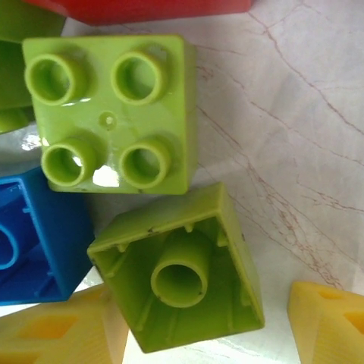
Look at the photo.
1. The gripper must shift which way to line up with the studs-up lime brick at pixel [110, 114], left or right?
The answer is left.
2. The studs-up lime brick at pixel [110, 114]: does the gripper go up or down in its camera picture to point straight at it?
Up, in the image.
